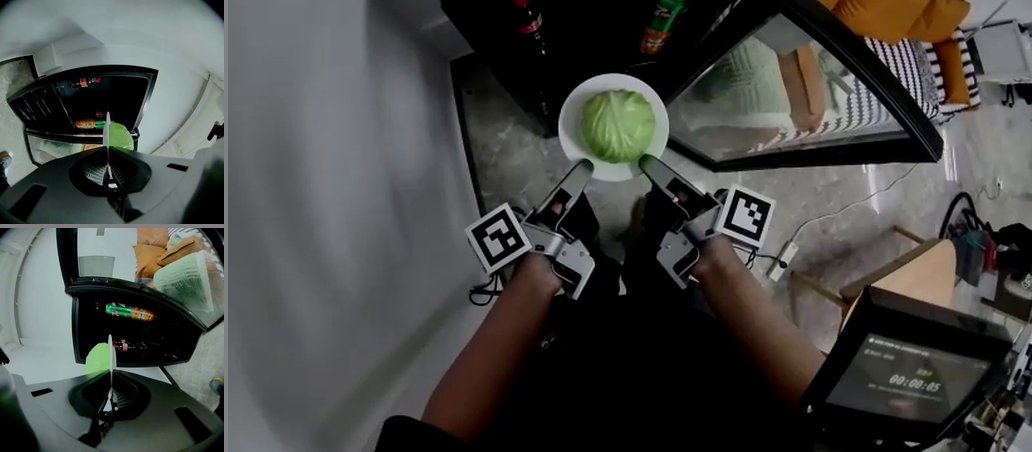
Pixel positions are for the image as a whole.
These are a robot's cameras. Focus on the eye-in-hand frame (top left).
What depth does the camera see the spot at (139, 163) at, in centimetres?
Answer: 5.3 centimetres.
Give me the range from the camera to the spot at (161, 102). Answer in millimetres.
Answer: 254 millimetres.
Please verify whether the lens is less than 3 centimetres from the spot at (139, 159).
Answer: No.
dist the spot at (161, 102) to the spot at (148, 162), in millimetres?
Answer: 283 millimetres.
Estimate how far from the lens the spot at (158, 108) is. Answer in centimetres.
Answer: 27.0 centimetres.
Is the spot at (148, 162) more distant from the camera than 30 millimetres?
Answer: Yes.
